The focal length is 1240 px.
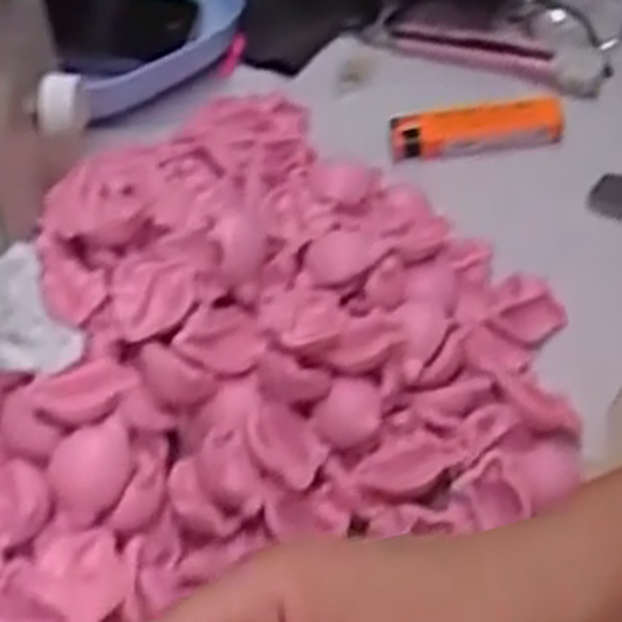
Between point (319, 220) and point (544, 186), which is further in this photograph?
point (544, 186)

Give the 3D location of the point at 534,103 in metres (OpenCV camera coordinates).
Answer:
(0.107, -0.099, 0.592)

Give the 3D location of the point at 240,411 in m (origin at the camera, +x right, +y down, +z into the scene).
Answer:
(-0.025, 0.035, 0.439)

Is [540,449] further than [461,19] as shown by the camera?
No

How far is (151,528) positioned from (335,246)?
12.7cm

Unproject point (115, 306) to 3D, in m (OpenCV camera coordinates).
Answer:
(-0.070, -0.002, 0.445)

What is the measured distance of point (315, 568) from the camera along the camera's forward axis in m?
0.314

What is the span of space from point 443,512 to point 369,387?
5.1 centimetres

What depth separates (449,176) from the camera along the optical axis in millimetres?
566

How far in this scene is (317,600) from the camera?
30.8cm

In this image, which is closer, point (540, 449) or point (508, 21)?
point (540, 449)

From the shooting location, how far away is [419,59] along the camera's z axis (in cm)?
62.7

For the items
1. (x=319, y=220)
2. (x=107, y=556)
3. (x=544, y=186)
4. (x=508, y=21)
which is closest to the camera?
(x=107, y=556)

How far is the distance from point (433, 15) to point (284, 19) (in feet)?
0.256

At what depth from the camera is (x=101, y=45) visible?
0.655 m

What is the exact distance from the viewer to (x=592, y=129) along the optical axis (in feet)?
1.910

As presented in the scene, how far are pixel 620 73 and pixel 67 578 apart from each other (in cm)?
37.1

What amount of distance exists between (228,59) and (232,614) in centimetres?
39.2

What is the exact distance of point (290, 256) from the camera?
0.456 meters

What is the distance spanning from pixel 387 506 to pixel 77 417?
0.111 meters

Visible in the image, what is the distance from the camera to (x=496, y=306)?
1.628 ft

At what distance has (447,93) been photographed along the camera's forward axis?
0.613m

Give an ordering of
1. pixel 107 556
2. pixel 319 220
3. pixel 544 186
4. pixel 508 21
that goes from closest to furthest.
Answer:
1. pixel 107 556
2. pixel 319 220
3. pixel 544 186
4. pixel 508 21
